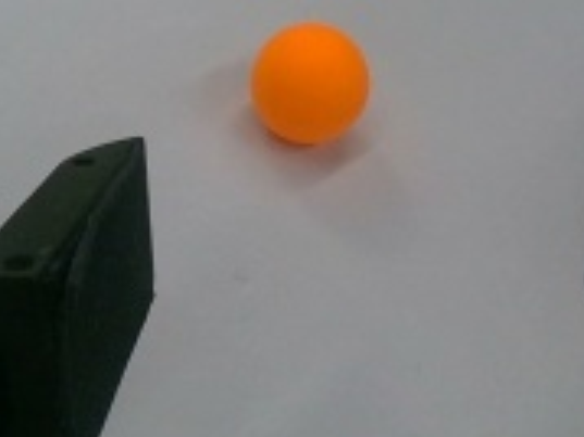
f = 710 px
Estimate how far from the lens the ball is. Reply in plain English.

Looking through the camera, the ball is about 8.8 in away.

